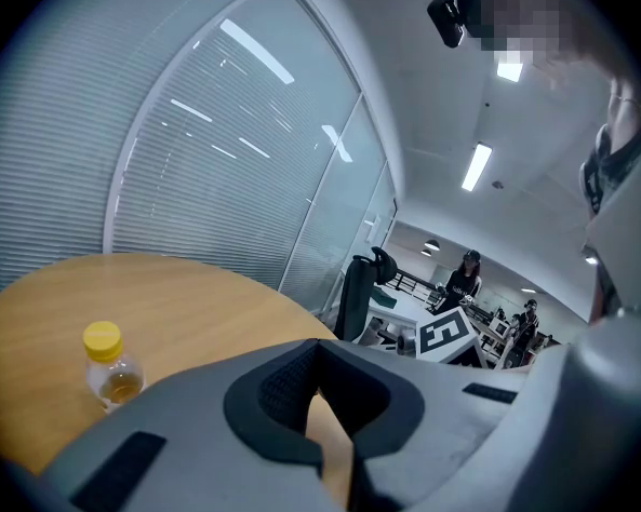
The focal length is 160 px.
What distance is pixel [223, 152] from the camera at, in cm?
61.2 centimetres
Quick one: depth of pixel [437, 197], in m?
3.430 metres
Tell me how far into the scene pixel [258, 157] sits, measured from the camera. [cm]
76.0 centimetres
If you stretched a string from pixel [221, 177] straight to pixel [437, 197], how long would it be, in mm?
4484 millimetres
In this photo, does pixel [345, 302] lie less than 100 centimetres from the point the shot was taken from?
yes
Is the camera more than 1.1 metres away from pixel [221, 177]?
no
